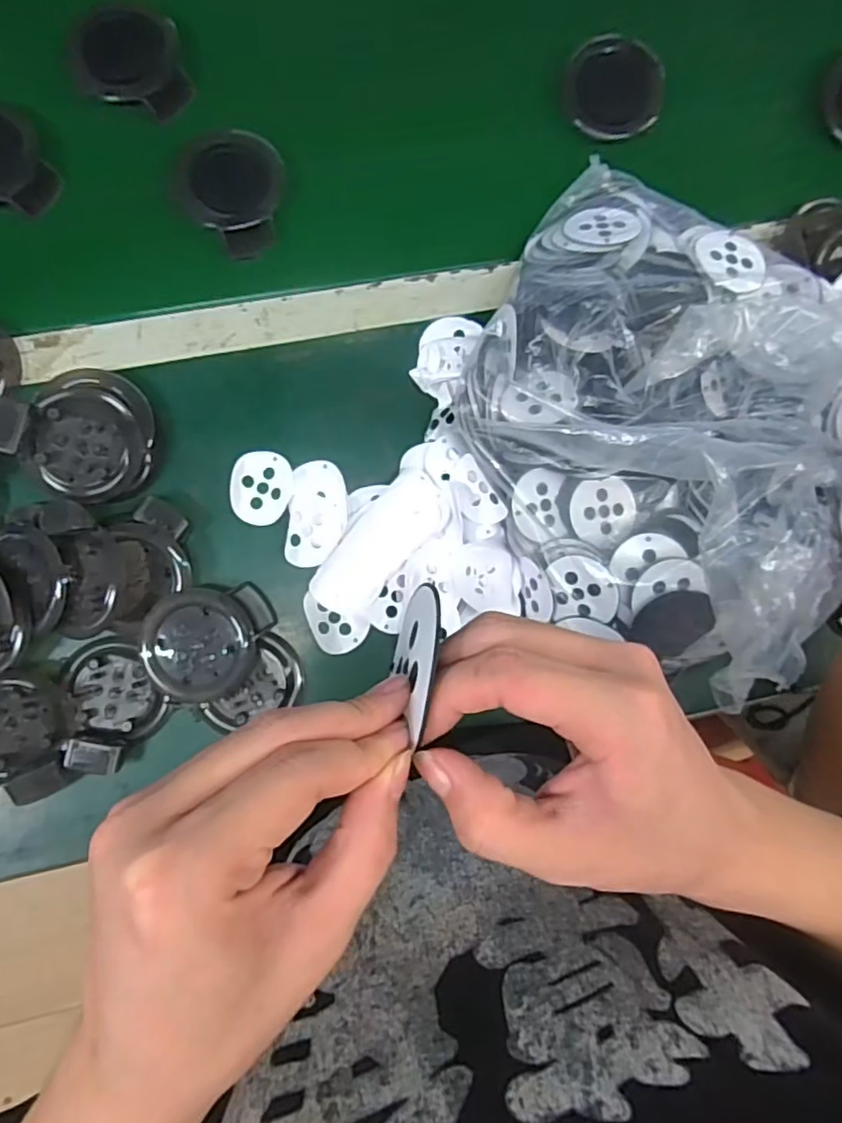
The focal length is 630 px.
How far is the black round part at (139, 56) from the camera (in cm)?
53.7
